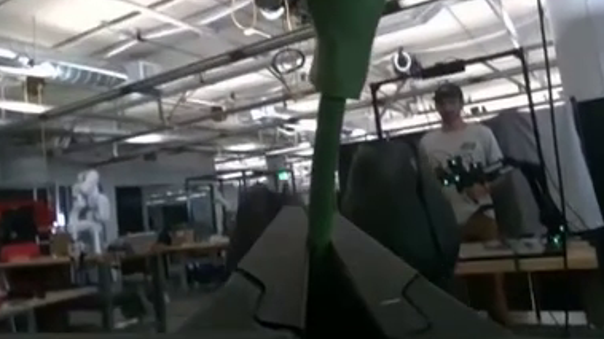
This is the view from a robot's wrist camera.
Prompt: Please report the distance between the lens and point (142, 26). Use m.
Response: Approximately 4.86 meters

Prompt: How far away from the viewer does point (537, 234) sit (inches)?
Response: Approximately 102 inches

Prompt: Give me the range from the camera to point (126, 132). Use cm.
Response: Approximately 523 centimeters

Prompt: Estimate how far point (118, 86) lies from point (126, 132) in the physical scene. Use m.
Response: Approximately 0.51 meters

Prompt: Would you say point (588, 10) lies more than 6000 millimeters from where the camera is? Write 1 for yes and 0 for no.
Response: 0

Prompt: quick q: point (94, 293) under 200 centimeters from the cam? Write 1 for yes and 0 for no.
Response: 0

